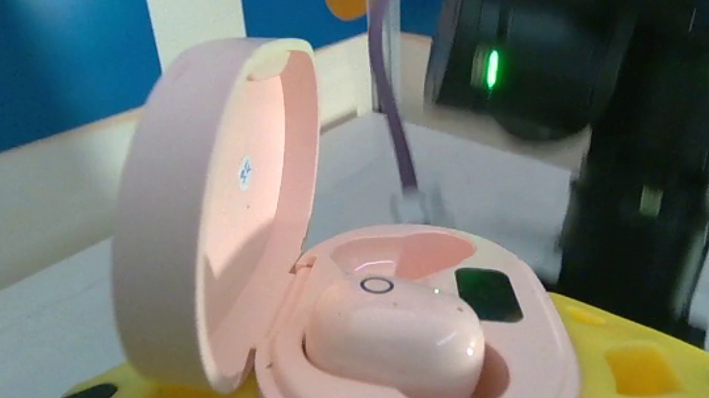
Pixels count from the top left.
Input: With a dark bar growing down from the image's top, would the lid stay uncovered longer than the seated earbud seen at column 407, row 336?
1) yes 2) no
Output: 2
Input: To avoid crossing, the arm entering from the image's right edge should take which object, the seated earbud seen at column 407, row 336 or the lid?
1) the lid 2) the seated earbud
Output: 2
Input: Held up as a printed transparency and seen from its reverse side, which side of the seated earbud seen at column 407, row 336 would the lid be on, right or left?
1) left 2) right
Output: 2
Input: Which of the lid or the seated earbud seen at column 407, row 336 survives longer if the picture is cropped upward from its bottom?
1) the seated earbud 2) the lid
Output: 2
